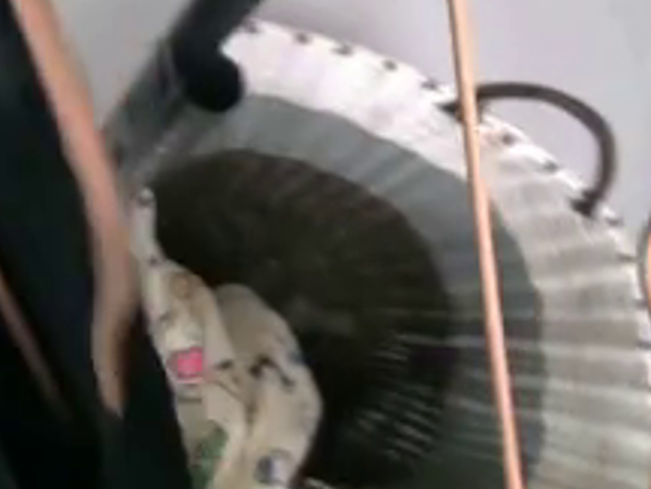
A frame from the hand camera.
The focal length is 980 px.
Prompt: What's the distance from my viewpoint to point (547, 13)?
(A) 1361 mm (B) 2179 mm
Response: (A)

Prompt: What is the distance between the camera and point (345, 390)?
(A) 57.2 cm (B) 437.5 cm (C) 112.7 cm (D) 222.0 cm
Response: (C)

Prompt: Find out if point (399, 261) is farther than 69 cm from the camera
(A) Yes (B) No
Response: (A)

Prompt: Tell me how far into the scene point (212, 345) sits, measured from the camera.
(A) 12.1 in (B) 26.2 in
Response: (B)

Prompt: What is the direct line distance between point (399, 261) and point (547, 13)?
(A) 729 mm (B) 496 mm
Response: (B)

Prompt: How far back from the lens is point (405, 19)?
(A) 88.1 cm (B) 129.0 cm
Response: (B)

